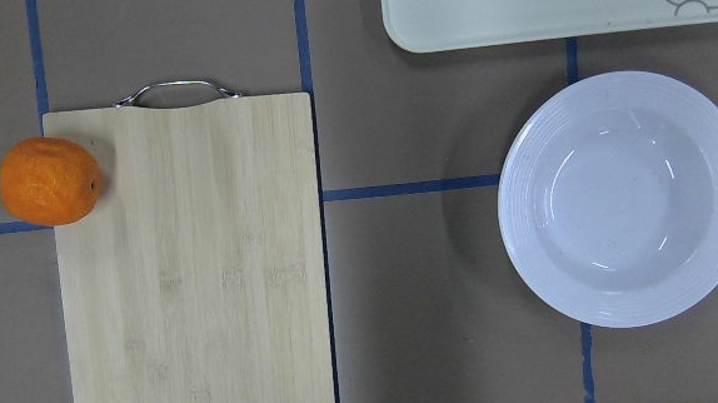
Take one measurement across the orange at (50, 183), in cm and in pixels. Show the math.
Physical size ≈ 7.0 cm
Edges: (50, 138), (50, 224)
Apparent size = 224 - 138 = 86 px
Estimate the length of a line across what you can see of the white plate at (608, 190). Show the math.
Physical size ≈ 22.0 cm
Edges: (608, 74), (608, 326)
Apparent size = 326 - 74 = 252 px
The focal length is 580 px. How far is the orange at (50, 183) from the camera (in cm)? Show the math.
Distance = focal length * physical size / apparent size = 580 * 7.0 / 86 = 47.2 cm
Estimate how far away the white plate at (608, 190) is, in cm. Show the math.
Distance = focal length * physical size / apparent size = 580 * 22.0 / 252 = 50.6 cm
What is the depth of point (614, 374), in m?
0.548
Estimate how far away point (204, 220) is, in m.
0.529
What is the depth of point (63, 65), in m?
0.526
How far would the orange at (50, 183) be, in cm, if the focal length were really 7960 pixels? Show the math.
Distance = focal length * physical size / apparent size = 7960 * 7.0 / 86 = 647.9 cm
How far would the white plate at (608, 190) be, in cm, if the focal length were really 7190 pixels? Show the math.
Distance = focal length * physical size / apparent size = 7190 * 22.0 / 252 = 627.7 cm
